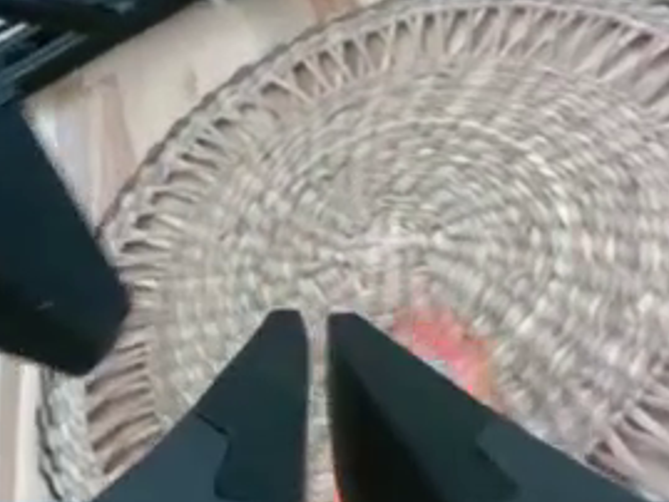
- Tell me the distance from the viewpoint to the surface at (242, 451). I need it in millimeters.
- about 68 millimeters
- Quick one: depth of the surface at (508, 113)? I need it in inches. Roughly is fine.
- about 15 inches
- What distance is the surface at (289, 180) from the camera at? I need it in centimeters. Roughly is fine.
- about 42 centimeters
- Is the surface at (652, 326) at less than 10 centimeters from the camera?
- no
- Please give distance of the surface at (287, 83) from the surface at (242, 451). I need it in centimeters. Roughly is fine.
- about 42 centimeters
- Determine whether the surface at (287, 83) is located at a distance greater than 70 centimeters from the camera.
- no
